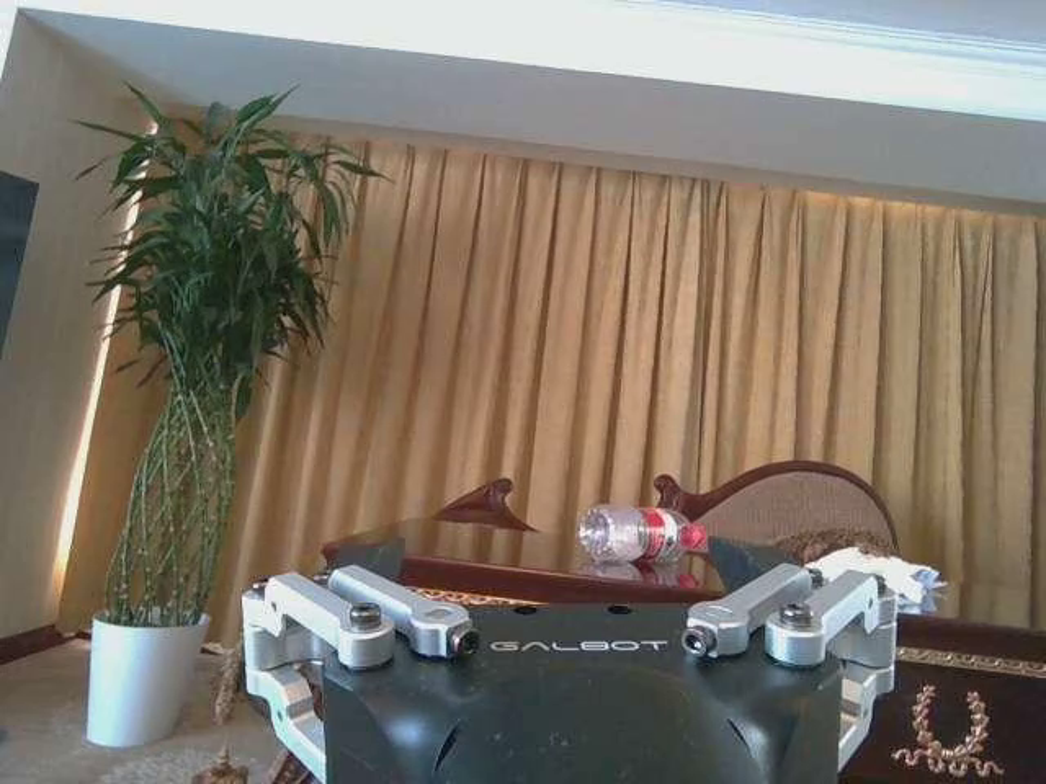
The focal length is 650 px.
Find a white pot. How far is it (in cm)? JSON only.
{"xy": [143, 665], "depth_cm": 185.7}
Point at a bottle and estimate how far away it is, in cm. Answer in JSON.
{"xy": [615, 534], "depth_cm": 71.8}
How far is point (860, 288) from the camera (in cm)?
285.4
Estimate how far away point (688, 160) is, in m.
2.744
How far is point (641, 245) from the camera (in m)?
2.841
